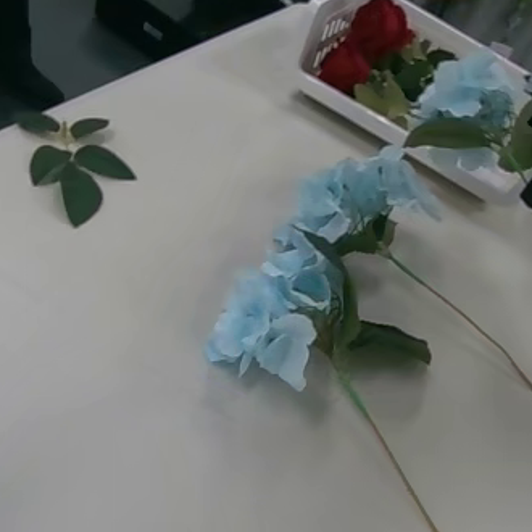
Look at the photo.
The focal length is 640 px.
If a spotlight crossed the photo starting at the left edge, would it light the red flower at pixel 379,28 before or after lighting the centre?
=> after
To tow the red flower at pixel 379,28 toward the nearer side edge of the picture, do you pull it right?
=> yes
